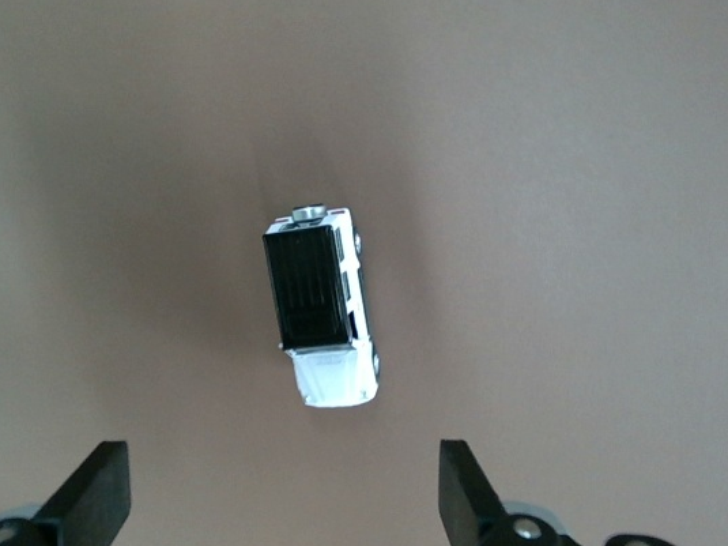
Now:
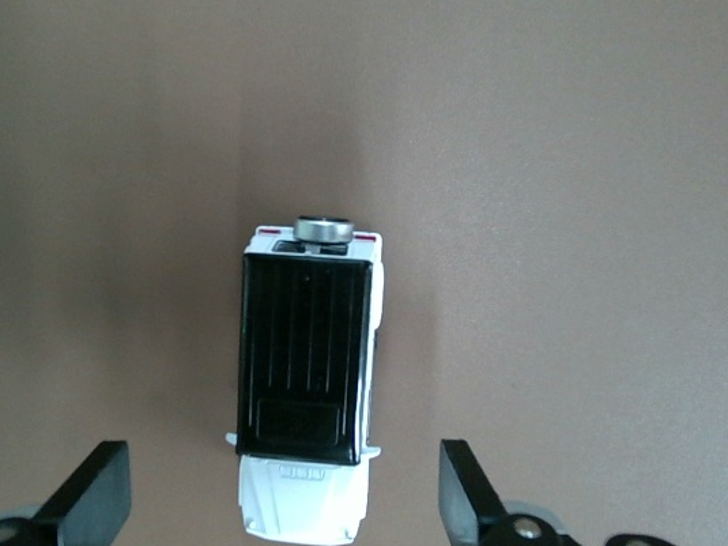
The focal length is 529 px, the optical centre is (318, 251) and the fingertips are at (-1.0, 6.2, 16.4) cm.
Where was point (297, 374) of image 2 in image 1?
[305, 297]
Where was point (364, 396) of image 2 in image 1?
[347, 302]
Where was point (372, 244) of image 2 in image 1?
[341, 215]
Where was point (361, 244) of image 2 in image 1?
[332, 216]
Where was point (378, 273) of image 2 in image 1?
[348, 230]
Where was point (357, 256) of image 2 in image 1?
[324, 223]
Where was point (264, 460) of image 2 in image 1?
[304, 356]
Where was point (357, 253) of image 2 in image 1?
[325, 222]
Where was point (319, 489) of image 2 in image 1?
[341, 368]
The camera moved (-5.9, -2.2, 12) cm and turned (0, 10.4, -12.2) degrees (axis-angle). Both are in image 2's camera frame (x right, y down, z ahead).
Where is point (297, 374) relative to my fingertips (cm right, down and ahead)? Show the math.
Match in image 1: (305, 297)
Lens distortion: small
Corrected for the turn = (305, 297) rotated by (0, -10.4, 12.2) degrees = (198, 284)
Shift in x = 198 - 297 = -99 px
Pixels from centre = 198 - 318 = -120 px
Depth = (focal length · move right - pixels from centre · move ahead) / shift = (529 · (-5.9) - (-120) · 12) / (-99) = (-3121.1 - (-1440)) / (-99) = -1681.1 / (-99) = 17.0 cm
Right of the camera = (x - centre x) · depth / focal length = (297 - 318) · 17.0 / 529 = -0.7 cm
Down from the camera = (y - centre y) · depth / focal length = (374 - 251) · 17.0 / 529 = 4.0 cm
Offset = (right, down, depth) - fingertips = (-0.7, 4.0, 17.0) - (-1.0, 6.2, 16.4) = (0.3, -2.2, 0.6) cm
Between the fingers? no
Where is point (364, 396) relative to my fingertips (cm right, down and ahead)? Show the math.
Match in image 1: (347, 302)
Lens distortion: small
Corrected for the turn = (347, 302) rotated by (0, -10.4, 12.2) degrees = (240, 297)
Shift in x = 240 - 364 = -124 px
Pixels from centre = 240 - 318 = -78 px
Depth = (focal length · move right - pixels from centre · move ahead) / shift = (529 · (-5.9) - (-78) · 12) / (-124) = (-3121.1 - (-936)) / (-124) = -2185.1 / (-124) = 17.6 cm
Right of the camera = (x - centre x) · depth / focal length = (364 - 318) · 17.6 / 529 = 1.5 cm
Down from the camera = (y - centre y) · depth / focal length = (396 - 251) · 17.6 / 529 = 4.8 cm
Offset = (right, down, depth) - fingertips = (1.5, 4.8, 17.6) - (-1.0, 6.2, 16.4) = (2.5, -1.4, 1.2) cm
Between the fingers? maybe
